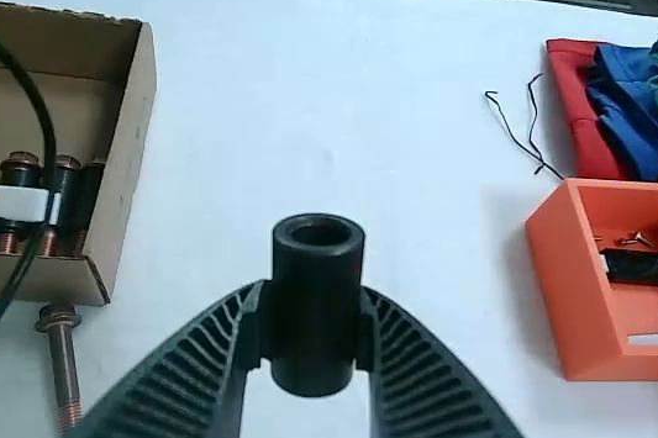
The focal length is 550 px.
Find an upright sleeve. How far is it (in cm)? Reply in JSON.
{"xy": [315, 300], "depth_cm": 12.3}
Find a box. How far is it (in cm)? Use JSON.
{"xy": [130, 133], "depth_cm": 29.8}
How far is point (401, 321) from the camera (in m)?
0.12
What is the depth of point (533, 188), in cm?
37.8
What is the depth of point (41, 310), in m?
0.27
